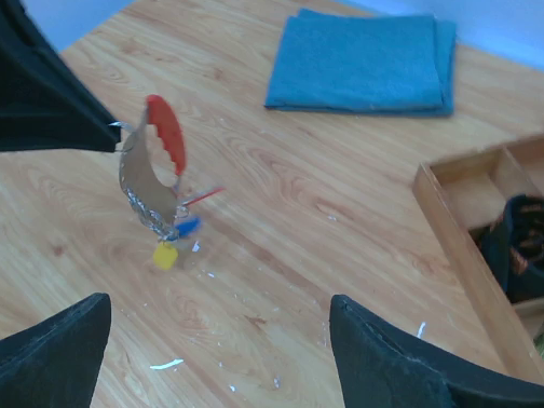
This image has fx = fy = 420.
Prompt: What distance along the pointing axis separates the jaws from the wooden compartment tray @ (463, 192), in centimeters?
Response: around 27.0cm

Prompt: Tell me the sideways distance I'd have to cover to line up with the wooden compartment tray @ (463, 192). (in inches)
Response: right 10.3in

